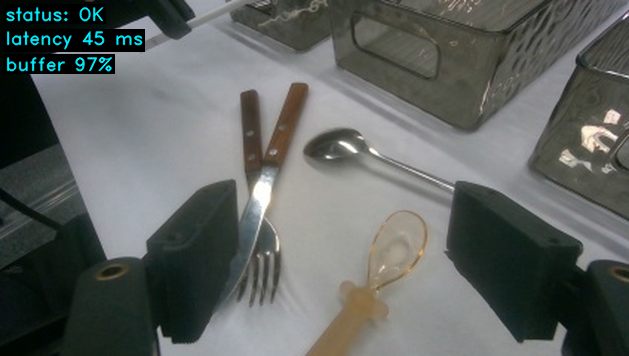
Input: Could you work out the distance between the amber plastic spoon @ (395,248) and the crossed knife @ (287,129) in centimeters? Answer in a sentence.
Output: The vector from the amber plastic spoon @ (395,248) to the crossed knife @ (287,129) has a length of 12.3 cm.
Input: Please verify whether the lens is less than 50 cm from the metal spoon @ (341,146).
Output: yes
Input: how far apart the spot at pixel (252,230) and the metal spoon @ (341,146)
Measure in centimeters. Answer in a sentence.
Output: The distance of the spot at pixel (252,230) from the metal spoon @ (341,146) is about 8.7 cm.
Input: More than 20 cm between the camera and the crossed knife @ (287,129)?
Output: yes
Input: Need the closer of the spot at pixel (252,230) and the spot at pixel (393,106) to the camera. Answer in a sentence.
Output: Of the spot at pixel (252,230) and the spot at pixel (393,106), the shallower in depth is the spot at pixel (252,230).
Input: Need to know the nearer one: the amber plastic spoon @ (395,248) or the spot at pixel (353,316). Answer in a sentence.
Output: Measured from the camera, the closer of the amber plastic spoon @ (395,248) and the spot at pixel (353,316) is the spot at pixel (353,316).
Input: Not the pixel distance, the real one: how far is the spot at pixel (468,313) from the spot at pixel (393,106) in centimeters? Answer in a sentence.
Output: Measured point to point, the spot at pixel (468,313) and the spot at pixel (393,106) are 16.6 cm apart.
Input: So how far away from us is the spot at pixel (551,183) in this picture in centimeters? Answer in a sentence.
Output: Looking through the camera, the spot at pixel (551,183) is about 20.0 cm away.
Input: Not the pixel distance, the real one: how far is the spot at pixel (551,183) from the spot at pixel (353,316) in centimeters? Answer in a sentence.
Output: The real-world distance between the spot at pixel (551,183) and the spot at pixel (353,316) is approximately 15.0 cm.
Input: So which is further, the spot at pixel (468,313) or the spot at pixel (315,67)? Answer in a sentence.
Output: Of the spot at pixel (468,313) and the spot at pixel (315,67), the one sitting further away is the spot at pixel (315,67).
